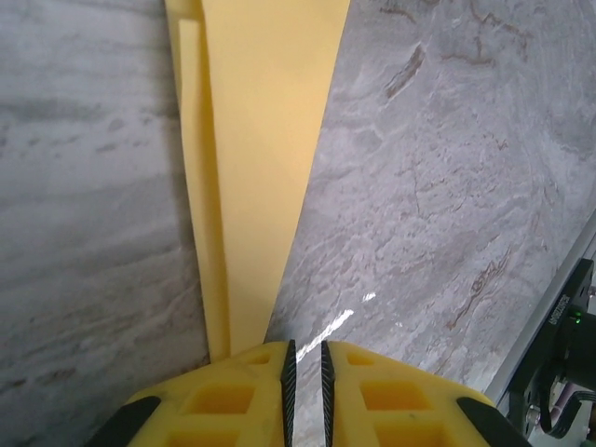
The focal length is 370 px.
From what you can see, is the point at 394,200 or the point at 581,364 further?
the point at 581,364

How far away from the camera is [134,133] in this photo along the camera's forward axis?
6.2 centimetres

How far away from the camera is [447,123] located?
0.135 metres

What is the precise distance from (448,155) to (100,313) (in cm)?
12.7

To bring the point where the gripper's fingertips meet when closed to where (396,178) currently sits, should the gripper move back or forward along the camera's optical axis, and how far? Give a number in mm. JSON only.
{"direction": "forward", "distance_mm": 25}

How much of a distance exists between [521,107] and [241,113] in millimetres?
172

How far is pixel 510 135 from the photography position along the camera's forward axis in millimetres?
181

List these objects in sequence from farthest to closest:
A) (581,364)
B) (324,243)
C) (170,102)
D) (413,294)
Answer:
(581,364) > (413,294) > (324,243) > (170,102)

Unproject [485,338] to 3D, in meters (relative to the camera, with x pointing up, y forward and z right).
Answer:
(-0.065, 0.208, 0.105)

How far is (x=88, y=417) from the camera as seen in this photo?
6.5cm

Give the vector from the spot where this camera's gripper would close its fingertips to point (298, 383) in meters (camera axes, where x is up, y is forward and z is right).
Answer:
(-0.010, 0.009, -0.002)

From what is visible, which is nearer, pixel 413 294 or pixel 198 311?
pixel 198 311

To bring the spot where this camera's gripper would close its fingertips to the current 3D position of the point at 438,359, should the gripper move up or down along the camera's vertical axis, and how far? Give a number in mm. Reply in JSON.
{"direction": "down", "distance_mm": 27}

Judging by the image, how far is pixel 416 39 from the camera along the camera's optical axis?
0.113 meters

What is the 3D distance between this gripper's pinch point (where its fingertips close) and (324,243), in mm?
31

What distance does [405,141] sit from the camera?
0.118 meters

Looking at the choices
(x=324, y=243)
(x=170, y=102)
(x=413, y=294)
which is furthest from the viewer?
(x=413, y=294)

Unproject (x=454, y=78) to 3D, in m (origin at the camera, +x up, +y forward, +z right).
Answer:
(0.054, 0.134, 0.056)

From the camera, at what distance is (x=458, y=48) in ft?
0.434

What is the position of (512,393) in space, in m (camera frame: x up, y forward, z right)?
(-0.124, 0.265, 0.154)

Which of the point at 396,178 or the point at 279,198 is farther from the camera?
the point at 396,178

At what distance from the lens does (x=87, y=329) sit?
0.062 meters

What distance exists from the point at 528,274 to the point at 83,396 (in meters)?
0.264

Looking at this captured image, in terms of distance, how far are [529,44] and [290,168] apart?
0.550 feet

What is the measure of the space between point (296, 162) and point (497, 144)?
0.429 feet

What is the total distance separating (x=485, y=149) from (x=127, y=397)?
163 mm

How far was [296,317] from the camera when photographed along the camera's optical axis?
97mm
